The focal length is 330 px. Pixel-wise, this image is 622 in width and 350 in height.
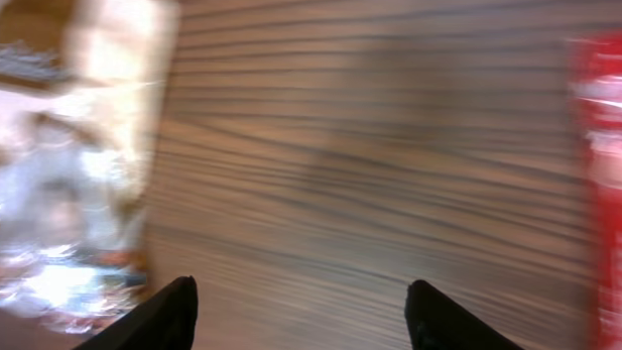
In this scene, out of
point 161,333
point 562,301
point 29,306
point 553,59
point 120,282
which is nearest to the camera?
point 161,333

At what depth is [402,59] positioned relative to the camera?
14.7cm

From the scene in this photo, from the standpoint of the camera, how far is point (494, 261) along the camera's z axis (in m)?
0.160

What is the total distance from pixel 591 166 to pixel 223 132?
0.173m

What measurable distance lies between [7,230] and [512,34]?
321 mm

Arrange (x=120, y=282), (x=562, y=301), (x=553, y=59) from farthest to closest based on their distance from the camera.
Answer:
(x=120, y=282) > (x=562, y=301) > (x=553, y=59)

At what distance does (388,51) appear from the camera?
148mm

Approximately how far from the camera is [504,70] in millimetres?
138

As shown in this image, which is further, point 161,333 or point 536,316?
point 536,316

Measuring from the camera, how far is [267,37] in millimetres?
161

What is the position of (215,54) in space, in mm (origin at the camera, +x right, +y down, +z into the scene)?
(-50, -63, 171)

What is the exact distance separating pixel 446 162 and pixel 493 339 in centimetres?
10.4

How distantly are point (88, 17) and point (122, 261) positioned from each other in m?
0.144

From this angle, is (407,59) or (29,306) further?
(29,306)

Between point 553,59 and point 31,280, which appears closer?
point 553,59

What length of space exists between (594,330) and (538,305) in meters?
0.025

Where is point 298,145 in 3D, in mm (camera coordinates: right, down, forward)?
(-6, -15, 171)

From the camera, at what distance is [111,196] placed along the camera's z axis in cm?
19.6

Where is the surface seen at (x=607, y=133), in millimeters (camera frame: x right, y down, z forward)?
(120, -17, 133)

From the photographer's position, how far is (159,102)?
0.605 feet

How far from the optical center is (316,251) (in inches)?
7.31

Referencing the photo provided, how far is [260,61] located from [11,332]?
0.353m

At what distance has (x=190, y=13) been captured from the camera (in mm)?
169
